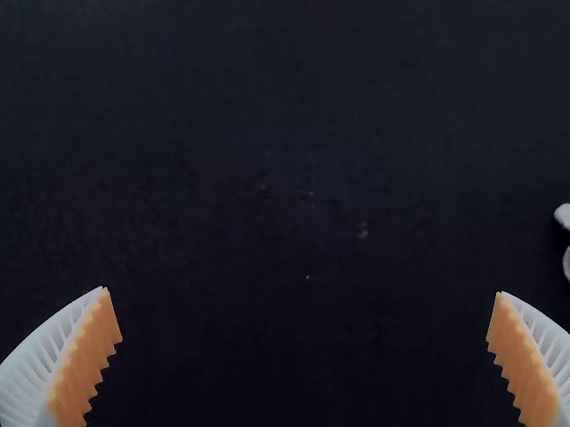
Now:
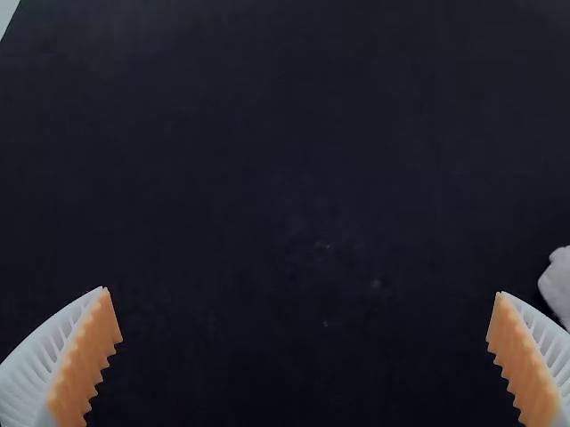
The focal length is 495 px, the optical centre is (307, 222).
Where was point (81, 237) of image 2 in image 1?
[47, 191]
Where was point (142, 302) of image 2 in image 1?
[109, 260]
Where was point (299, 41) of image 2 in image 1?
out of view
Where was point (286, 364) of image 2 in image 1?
[265, 328]
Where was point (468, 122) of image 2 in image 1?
[461, 72]
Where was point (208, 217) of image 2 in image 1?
[182, 166]
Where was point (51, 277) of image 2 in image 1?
[14, 236]
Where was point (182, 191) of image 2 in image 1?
[154, 139]
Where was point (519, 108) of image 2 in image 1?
[515, 61]
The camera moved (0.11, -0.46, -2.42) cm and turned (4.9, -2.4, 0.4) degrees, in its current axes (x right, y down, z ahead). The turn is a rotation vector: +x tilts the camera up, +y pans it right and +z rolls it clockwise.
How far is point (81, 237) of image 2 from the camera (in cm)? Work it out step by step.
In image 1: (47, 191)
Lens distortion: too large to triangulate
Depth ≈ 26.8 cm
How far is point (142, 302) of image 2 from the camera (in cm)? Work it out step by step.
In image 1: (109, 260)
Lens distortion: too large to triangulate
Depth ≈ 24.7 cm
